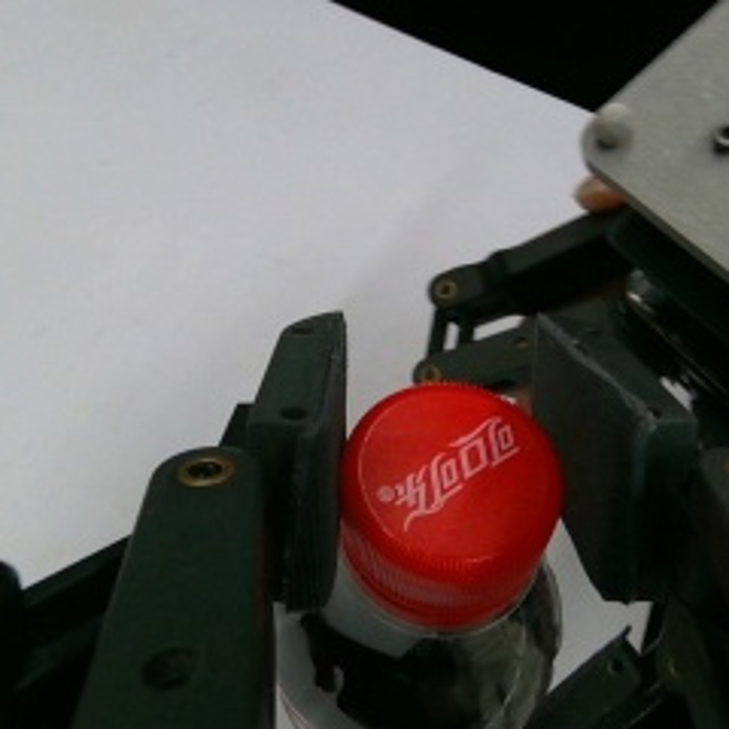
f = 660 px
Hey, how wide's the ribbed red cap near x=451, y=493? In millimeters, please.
About 29 millimeters across.
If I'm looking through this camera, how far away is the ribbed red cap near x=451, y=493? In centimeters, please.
It's roughly 8.6 centimeters from the lens.
